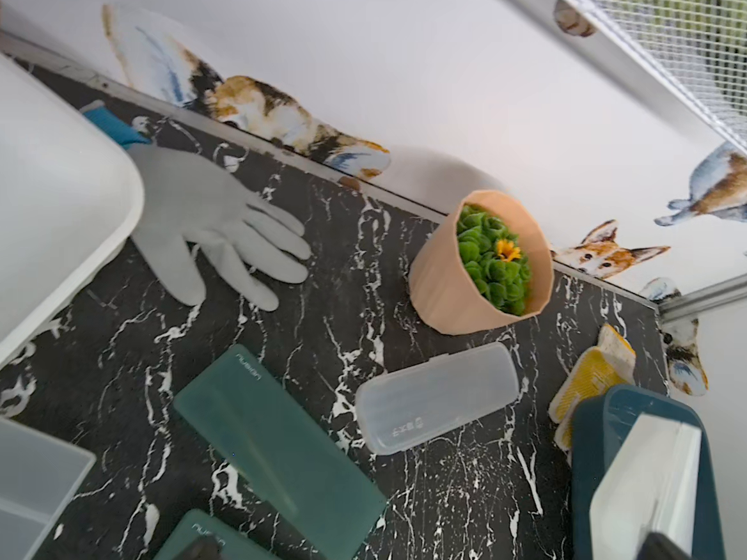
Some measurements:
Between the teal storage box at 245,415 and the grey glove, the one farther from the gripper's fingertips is the grey glove.
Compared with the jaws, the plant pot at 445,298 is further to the right in the image.
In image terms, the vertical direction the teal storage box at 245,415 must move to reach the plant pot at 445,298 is up.
